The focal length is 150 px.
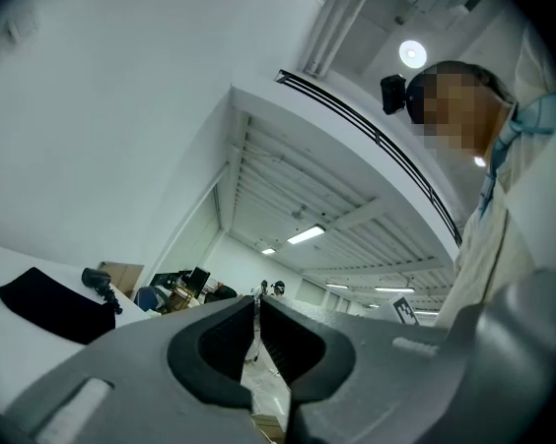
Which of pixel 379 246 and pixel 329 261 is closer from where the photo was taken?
pixel 379 246

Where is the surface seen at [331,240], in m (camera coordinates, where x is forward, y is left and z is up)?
(3.137, -1.156, -0.399)

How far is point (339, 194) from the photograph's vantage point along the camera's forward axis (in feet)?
6.480

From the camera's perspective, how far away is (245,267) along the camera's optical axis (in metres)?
4.965

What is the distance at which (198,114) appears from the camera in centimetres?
87.0

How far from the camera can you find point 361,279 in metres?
4.471

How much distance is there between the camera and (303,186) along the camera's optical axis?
2130 millimetres

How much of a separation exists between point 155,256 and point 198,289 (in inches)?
91.21

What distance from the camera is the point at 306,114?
1.096m

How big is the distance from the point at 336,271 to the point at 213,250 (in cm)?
410.9

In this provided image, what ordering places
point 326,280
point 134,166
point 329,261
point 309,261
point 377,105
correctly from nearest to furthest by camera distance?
point 134,166 < point 377,105 < point 329,261 < point 309,261 < point 326,280

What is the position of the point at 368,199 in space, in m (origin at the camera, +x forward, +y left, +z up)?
(1.821, -1.185, 0.294)

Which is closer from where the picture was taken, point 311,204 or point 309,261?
point 311,204

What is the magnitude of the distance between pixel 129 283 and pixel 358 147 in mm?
2410

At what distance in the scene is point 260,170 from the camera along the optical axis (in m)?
2.190

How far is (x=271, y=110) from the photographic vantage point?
109.3 centimetres

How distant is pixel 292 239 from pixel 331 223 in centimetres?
91.0
